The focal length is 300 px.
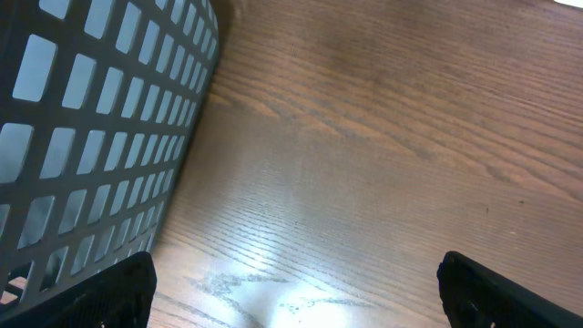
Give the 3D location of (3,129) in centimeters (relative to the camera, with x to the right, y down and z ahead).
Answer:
(-11.5, -1.4, 11.6)

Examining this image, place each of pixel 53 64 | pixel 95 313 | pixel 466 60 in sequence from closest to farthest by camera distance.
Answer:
pixel 95 313 < pixel 53 64 < pixel 466 60

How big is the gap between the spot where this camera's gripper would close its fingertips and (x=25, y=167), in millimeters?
128

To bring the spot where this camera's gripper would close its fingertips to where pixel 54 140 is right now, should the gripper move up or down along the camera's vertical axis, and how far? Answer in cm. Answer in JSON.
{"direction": "up", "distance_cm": 4.5}

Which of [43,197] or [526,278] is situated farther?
[526,278]

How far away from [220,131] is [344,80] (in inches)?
6.21

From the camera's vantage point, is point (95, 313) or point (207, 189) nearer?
point (95, 313)

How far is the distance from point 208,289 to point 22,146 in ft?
0.95

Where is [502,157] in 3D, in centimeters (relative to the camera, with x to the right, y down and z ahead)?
(23.6, -0.9, 33.1)

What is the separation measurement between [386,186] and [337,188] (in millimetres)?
57

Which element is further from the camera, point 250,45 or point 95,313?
point 250,45

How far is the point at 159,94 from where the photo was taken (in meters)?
0.22

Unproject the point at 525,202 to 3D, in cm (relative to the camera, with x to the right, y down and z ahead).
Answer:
(26.2, 4.3, 33.0)

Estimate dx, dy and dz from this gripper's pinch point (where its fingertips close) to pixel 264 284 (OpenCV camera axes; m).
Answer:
(-0.034, 0.112, 0.263)

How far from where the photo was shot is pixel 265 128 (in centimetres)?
35.1

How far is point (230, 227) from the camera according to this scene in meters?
0.36

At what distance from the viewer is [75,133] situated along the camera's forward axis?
0.500 ft

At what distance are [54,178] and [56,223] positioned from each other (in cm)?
3.0

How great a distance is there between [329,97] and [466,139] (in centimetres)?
16.3

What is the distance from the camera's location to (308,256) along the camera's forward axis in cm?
35.3

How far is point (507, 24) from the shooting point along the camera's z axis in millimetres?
325

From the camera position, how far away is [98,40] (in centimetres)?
14.8

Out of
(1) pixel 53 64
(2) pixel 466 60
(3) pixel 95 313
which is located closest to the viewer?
(3) pixel 95 313

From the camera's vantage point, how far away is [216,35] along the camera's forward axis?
303mm

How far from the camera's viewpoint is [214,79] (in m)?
0.35

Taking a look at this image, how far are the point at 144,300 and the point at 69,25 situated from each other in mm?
122

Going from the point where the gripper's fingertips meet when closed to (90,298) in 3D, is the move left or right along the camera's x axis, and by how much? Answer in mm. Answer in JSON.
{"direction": "left", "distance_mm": 48}
